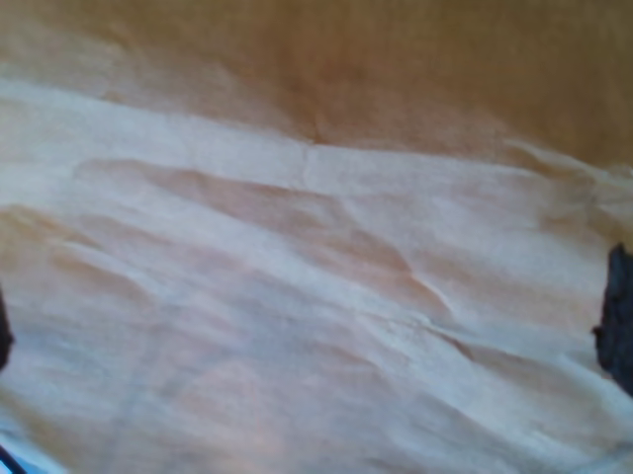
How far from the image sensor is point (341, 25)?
16.6 centimetres

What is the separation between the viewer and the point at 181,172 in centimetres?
20.6

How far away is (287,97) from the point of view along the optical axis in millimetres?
180

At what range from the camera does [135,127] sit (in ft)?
0.66

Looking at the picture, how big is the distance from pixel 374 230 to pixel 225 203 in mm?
53

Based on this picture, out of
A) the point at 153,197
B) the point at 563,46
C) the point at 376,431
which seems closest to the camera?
the point at 563,46

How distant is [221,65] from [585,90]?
0.10 m

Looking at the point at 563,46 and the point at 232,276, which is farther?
the point at 232,276

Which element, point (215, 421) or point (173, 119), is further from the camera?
point (215, 421)

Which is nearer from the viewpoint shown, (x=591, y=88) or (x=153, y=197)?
(x=591, y=88)

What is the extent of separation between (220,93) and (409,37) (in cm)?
6.0

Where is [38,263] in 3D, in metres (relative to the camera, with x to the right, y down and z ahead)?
(-0.113, 0.009, 0.248)

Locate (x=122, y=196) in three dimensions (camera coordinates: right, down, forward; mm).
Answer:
(-70, -16, 219)

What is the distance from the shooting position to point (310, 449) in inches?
10.88

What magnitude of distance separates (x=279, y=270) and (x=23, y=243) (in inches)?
4.22

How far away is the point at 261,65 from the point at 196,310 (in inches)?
4.31

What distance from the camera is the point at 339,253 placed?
20.8 cm

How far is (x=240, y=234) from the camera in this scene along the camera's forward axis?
0.21m

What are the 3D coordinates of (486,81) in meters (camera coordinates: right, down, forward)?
(0.046, -0.043, 0.163)

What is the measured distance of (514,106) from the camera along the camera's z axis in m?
0.16

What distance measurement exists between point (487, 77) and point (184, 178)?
104 mm

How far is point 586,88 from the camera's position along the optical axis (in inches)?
6.18

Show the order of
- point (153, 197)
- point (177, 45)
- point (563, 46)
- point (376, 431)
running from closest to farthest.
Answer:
point (563, 46)
point (177, 45)
point (153, 197)
point (376, 431)
